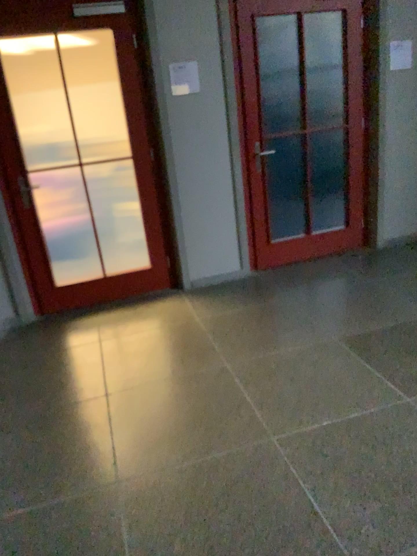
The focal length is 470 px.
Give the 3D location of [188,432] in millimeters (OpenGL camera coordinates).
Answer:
(-86, -743, -2172)

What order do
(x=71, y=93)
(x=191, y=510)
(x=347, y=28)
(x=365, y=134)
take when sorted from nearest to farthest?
1. (x=191, y=510)
2. (x=71, y=93)
3. (x=347, y=28)
4. (x=365, y=134)

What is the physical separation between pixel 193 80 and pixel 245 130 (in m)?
0.57

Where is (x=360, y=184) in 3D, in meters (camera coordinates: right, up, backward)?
(1.35, 0.77, -4.14)

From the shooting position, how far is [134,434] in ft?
7.22

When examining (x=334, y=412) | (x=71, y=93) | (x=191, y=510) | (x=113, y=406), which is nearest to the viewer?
(x=191, y=510)

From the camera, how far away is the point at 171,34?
10.8ft

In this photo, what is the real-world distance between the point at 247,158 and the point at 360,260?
4.35ft

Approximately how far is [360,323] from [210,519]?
66.9 inches

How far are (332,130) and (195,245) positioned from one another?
1.52 m

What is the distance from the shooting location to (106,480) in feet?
6.37

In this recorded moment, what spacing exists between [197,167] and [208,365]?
1.63 m

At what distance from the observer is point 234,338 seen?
2.99m

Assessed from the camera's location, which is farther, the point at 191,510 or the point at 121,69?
the point at 121,69

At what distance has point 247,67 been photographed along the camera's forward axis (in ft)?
11.7

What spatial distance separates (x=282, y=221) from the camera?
4.10 meters

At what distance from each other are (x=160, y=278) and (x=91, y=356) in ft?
3.54

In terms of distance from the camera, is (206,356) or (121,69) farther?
(121,69)

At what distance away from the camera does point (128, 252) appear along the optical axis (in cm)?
374

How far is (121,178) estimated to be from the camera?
11.7 feet

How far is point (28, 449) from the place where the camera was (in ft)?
7.17

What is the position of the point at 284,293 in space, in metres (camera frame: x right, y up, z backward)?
(0.59, -0.16, -3.58)

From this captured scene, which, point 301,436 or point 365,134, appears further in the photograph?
point 365,134
